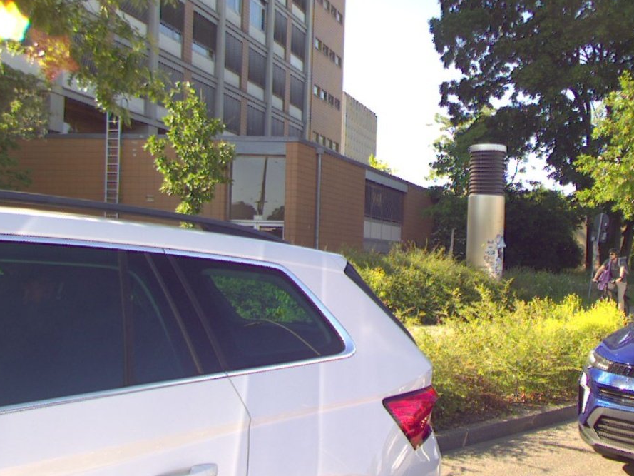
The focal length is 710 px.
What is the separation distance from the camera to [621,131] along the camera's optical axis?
37.4 feet

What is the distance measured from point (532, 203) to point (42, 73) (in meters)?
40.0

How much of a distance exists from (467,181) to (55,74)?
59.0 ft

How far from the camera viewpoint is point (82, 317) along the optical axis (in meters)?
1.92

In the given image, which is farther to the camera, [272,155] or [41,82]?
[272,155]

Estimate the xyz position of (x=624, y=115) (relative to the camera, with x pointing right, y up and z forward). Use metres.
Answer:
(4.76, 1.82, 10.89)

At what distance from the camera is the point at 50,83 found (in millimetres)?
4962

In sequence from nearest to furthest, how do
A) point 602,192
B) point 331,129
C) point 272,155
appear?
point 602,192, point 272,155, point 331,129

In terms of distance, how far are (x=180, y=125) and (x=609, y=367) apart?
14006mm

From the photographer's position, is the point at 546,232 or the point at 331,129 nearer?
the point at 546,232

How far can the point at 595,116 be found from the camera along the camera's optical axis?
11256 millimetres

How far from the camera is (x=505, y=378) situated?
685 centimetres

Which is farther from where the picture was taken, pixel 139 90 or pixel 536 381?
pixel 536 381

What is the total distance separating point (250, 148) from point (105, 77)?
19026 millimetres

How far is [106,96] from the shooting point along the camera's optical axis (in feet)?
15.3

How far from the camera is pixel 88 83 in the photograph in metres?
4.63

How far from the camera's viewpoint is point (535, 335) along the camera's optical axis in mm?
8451

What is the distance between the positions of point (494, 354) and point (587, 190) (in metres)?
5.56

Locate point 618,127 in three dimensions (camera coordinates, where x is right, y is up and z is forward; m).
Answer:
(4.81, 1.69, 11.20)

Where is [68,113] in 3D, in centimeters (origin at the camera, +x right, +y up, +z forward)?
(-1117, 538, 3247)

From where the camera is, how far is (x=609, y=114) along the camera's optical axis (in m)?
11.2

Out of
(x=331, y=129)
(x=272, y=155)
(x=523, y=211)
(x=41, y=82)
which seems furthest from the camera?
(x=331, y=129)

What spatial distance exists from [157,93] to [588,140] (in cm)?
2874
